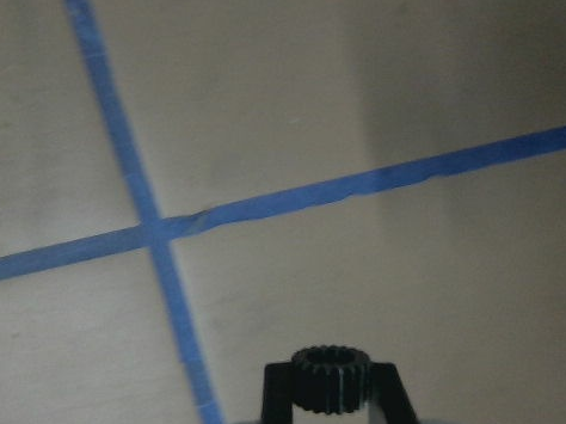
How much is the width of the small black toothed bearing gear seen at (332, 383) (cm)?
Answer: 2.0 centimetres, roughly.
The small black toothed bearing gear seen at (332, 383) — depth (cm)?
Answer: It's 14.7 centimetres away.
